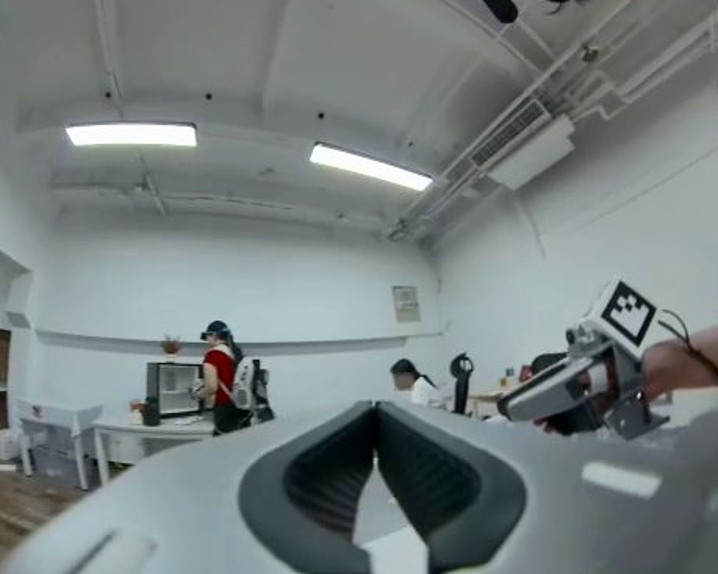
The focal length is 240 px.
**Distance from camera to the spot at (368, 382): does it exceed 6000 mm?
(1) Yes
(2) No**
2

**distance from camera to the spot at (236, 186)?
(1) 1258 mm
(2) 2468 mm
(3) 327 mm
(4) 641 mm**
2

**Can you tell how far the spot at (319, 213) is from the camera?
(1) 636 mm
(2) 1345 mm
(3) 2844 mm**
3

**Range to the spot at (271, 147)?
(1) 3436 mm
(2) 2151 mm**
2

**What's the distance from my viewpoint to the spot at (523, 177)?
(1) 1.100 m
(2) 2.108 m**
2

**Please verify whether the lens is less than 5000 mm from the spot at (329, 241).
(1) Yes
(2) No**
1

